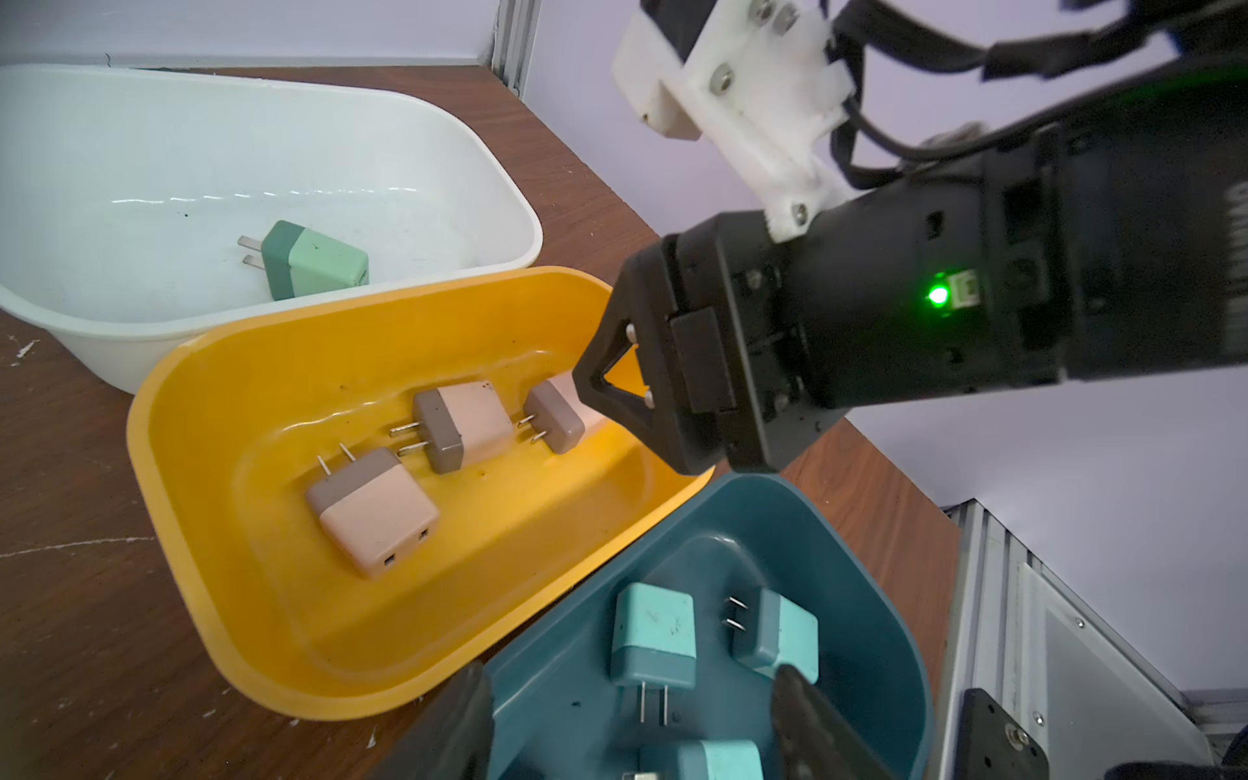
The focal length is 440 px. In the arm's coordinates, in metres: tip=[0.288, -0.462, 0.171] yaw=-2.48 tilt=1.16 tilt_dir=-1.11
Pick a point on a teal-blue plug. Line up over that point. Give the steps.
Teal-blue plug: at (652, 643)
Spot straight below the gripper: (494, 728)
Error right in the picture ~ 0.068 m
Error up in the picture ~ 0.033 m
Picture right, in the arm's axes = (cos(yaw), sin(yaw)) = (cos(-2.48), sin(-2.48)) = (-0.789, -0.614)
Picture up, in the arm's axes = (-sin(yaw), cos(yaw)) = (0.614, -0.789)
Move = error right * picture right + error up * picture up = 0.068 * (-0.789, -0.614) + 0.033 * (0.614, -0.789) = (-0.033, -0.068) m
Target = tip + move = (0.288, -0.462) + (-0.033, -0.068) = (0.255, -0.530) m
Length of the move = sqrt((-0.033)**2 + (-0.068)**2) = 0.076 m
Lined up already (within 0.02 m)? 0.076 >= 0.02, so no
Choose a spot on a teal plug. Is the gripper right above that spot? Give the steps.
Teal plug: at (777, 629)
Spot straight below the gripper: (494, 728)
Error right in the picture ~ 0.149 m
Error up in the picture ~ 0.047 m
Picture right, in the arm's axes = (cos(yaw), sin(yaw)) = (cos(-2.48), sin(-2.48)) = (-0.789, -0.614)
Picture up, in the arm's axes = (-sin(yaw), cos(yaw)) = (0.614, -0.789)
Move = error right * picture right + error up * picture up = 0.149 * (-0.789, -0.614) + 0.047 * (0.614, -0.789) = (-0.089, -0.129) m
Target = tip + move = (0.288, -0.462) + (-0.089, -0.129) = (0.199, -0.591) m
Length of the move = sqrt((-0.089)**2 + (-0.129)**2) = 0.157 m
Lined up (within 0.02 m)? 0.157 >= 0.02, so no
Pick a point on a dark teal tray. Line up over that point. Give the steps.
Dark teal tray: at (747, 537)
Spot straight below the gripper: (494, 728)
Error right in the picture ~ 0.147 m
Error up in the picture ~ 0.103 m
Picture right, in the arm's axes = (cos(yaw), sin(yaw)) = (cos(-2.48), sin(-2.48)) = (-0.789, -0.614)
Picture up, in the arm's axes = (-sin(yaw), cos(yaw)) = (0.614, -0.789)
Move = error right * picture right + error up * picture up = 0.147 * (-0.789, -0.614) + 0.103 * (0.614, -0.789) = (-0.053, -0.172) m
Target = tip + move = (0.288, -0.462) + (-0.053, -0.172) = (0.235, -0.634) m
Length of the move = sqrt((-0.053)**2 + (-0.172)**2) = 0.180 m
Lined up already (within 0.02 m)? 0.180 >= 0.02, so no
